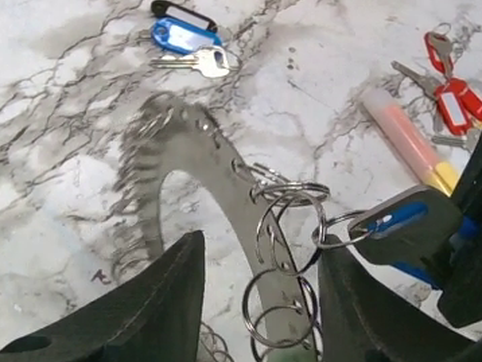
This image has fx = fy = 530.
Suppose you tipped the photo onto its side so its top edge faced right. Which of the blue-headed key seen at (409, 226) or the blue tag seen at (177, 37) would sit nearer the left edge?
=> the blue-headed key
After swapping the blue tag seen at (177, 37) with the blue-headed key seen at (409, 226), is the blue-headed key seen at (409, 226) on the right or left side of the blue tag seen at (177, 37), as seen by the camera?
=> left
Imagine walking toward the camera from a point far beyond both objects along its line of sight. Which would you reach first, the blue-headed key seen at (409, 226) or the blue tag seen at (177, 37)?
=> the blue tag
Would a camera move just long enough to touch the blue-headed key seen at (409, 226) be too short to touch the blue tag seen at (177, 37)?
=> yes
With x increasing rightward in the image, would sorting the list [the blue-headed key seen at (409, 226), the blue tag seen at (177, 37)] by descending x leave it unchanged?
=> yes
